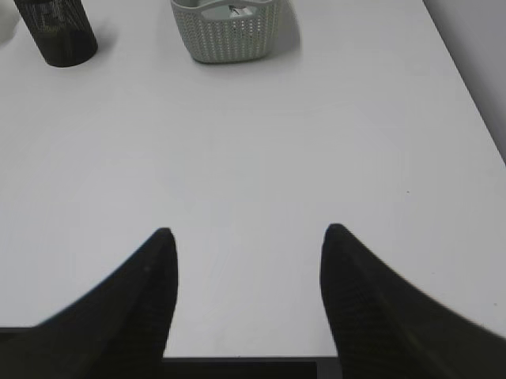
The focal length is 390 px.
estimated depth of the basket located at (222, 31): 0.491 m.
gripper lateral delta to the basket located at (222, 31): 0.028 m left.
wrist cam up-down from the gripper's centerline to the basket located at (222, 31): 0.036 m up.
